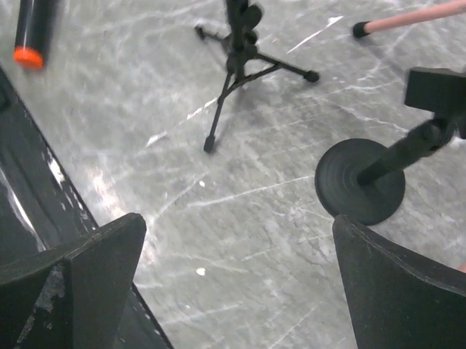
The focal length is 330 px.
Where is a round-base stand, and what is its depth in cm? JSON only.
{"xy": [369, 202], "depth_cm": 39.2}
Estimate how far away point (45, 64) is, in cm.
45.2
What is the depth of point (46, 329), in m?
0.080
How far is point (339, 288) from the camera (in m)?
0.386
